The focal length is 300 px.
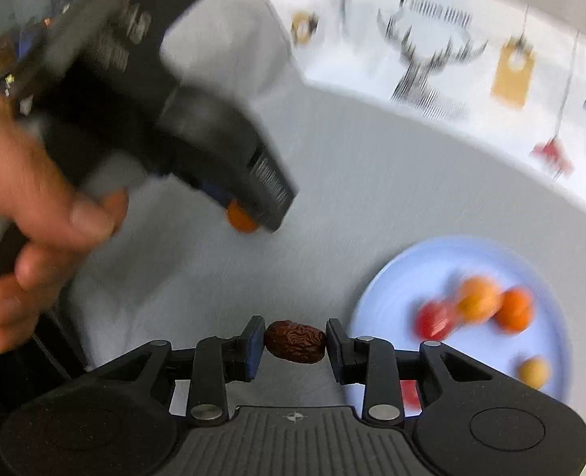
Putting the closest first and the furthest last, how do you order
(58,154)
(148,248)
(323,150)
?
(58,154) → (148,248) → (323,150)

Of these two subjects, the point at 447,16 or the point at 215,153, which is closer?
the point at 215,153

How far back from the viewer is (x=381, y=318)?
21.7 cm

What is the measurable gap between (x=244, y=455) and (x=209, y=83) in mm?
365

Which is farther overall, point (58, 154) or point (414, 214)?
point (414, 214)

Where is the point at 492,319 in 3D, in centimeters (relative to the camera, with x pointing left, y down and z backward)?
(-16.5, 6.5, -20.3)

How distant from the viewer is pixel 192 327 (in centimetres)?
22.6

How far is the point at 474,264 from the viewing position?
0.755 ft

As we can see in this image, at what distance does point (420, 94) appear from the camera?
407 mm

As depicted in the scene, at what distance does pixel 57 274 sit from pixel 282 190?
0.11 m

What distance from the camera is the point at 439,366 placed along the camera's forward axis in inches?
2.84

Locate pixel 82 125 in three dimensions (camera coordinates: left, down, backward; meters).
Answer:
(0.069, -0.038, -0.077)

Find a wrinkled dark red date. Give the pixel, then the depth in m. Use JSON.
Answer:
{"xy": [296, 341], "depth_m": 0.131}

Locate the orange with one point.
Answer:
(241, 221)

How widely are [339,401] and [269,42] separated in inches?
17.06

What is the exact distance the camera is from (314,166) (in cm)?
32.5

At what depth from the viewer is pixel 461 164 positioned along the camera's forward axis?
1.070 ft

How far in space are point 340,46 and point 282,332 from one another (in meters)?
0.53

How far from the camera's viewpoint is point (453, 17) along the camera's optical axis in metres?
0.35
